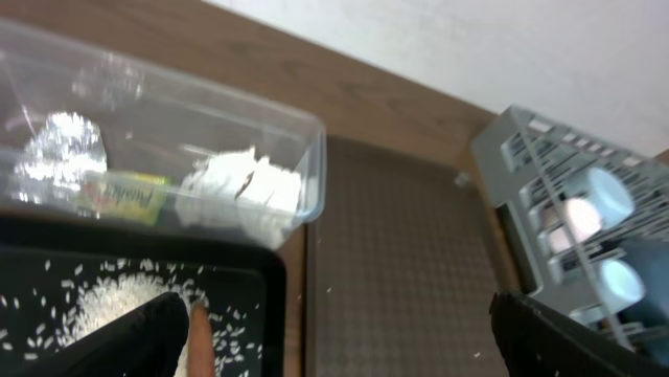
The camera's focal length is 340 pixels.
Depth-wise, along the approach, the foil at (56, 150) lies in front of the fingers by 0.237 m.
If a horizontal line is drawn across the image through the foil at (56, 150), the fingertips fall below it.
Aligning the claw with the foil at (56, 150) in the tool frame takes 0.271 m left and 0.037 m down.
